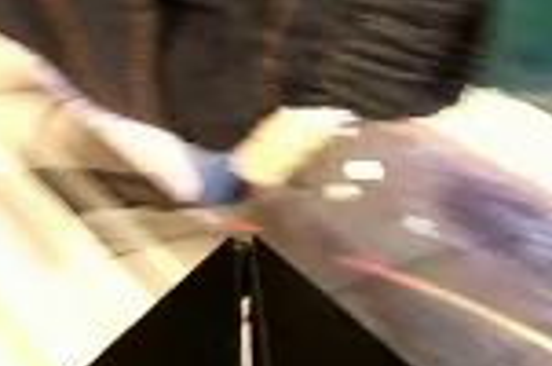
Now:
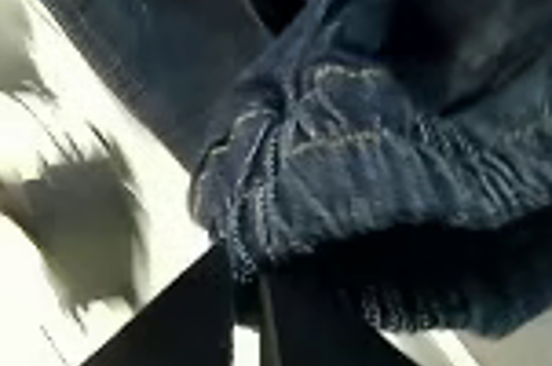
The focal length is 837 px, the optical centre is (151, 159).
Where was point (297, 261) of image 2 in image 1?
moved
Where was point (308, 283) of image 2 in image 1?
on the gripper
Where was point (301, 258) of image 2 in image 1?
moved
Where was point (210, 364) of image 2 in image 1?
on the gripper
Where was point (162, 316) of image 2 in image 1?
on the gripper
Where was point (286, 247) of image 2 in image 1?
moved
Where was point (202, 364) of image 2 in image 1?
on the gripper
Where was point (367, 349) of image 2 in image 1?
on the gripper
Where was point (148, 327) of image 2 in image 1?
on the gripper
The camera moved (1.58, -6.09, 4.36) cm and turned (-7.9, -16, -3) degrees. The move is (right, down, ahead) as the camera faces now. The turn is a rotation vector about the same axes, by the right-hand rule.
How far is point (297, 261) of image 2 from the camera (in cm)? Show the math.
Match in image 1: it moved, so can't triangulate
Estimated depth ~ 14.5 cm
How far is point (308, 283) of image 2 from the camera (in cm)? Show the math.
Match in image 1: it moves with the camera, so can't triangulate
Estimated depth ~ 13.9 cm
